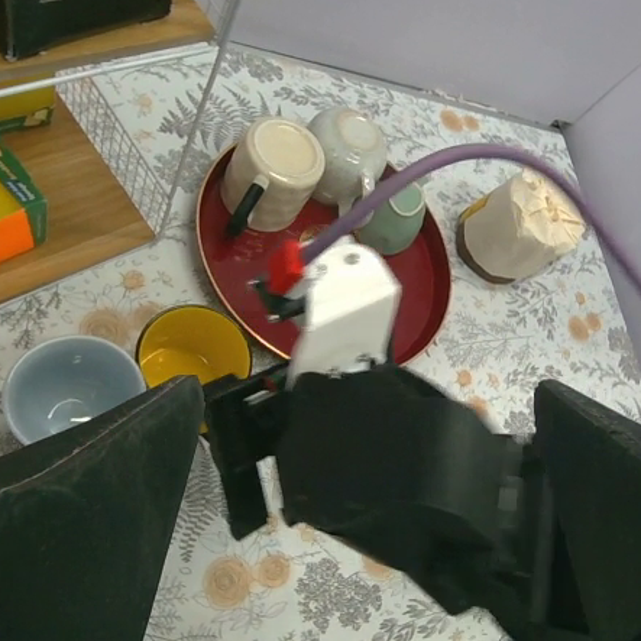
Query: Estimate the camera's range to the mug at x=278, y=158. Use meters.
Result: Roughly 0.541 m.
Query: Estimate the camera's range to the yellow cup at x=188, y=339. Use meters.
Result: Roughly 0.491 m.
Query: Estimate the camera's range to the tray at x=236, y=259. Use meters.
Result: Roughly 0.575 m.
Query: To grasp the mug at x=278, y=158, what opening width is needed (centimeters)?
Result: Roughly 8.2 cm.
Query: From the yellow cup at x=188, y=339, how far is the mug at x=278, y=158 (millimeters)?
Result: Roughly 191 mm.
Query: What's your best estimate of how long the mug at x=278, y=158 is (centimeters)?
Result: Roughly 12.6 cm.
